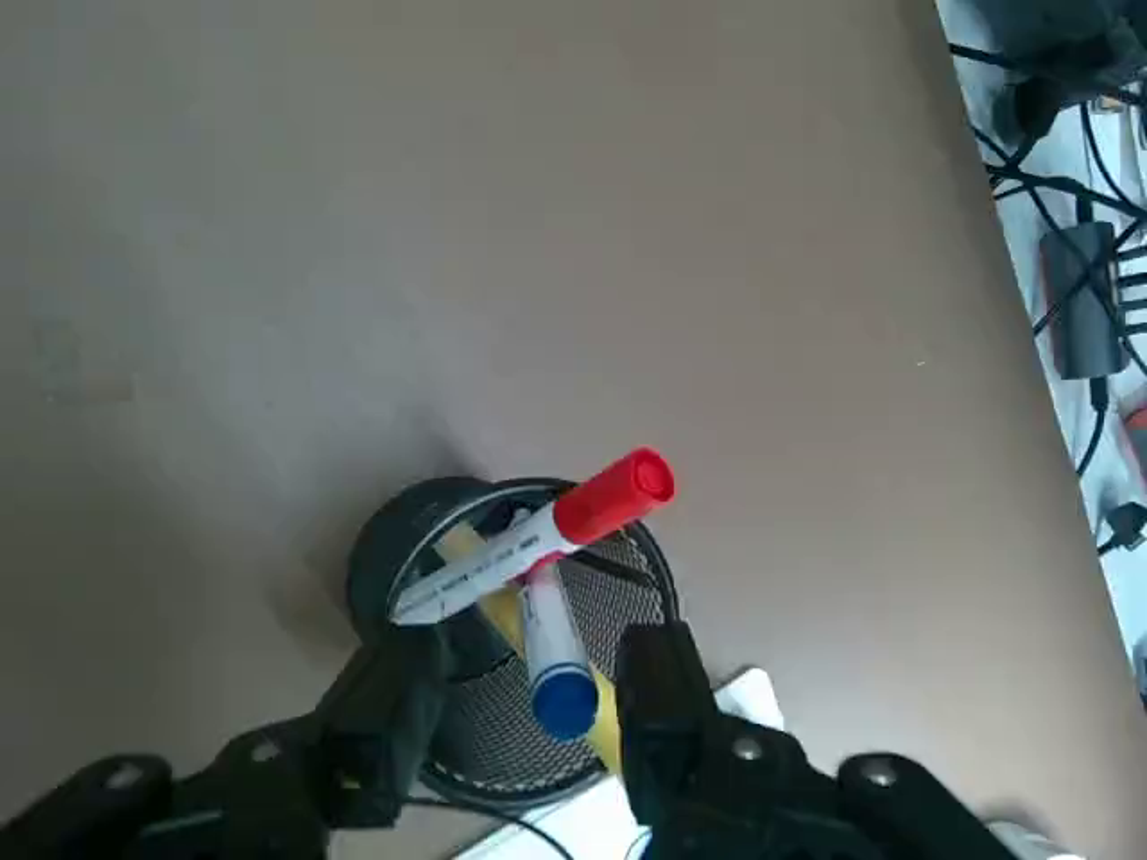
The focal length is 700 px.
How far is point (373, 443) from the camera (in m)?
0.264
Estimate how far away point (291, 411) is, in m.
0.252
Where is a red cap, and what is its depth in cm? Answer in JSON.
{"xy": [635, 484], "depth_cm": 16.2}
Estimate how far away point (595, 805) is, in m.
0.297
